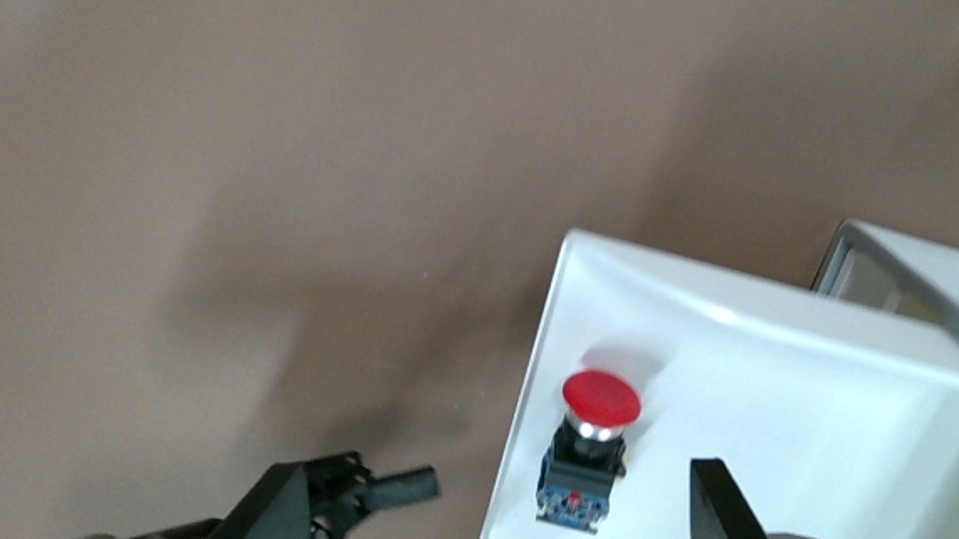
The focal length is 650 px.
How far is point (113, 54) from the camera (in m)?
0.442
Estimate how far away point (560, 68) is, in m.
0.422
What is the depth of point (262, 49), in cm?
43.3
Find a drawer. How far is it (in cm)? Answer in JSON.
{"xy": [807, 402], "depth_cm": 32.6}
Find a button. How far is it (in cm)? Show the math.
Pixel: (588, 449)
Edge pixels: (551, 440), (624, 461)
Size in the image = √((624 − 551)² + (461 − 440)²) = 76 px
Physical size ≈ 3.8 cm
Depth = focal length × physical size ÷ size in the image = 650 × 3.8 ÷ 76 = 32.5 cm
